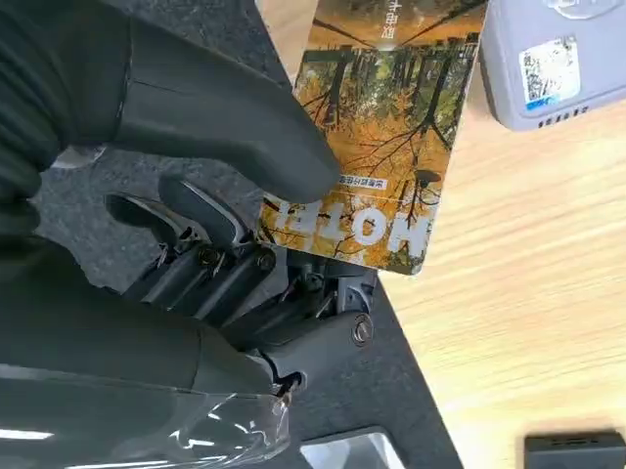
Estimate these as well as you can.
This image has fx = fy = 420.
the camera and point <561, 371> more than 20 inches apart? Return a boolean.
False

Point <430, 359> — depth? Reply in plain English.
Maybe 12.1 inches.

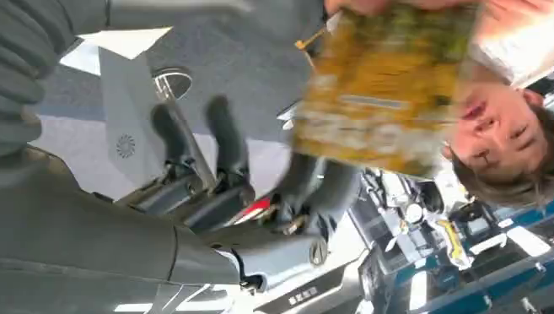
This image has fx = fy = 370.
the camera and point <79, 111> more than 140 inches apart? Return a boolean.
False

Point <136, 157> — depth? Reply in plain English.
Maybe 55.1 inches.

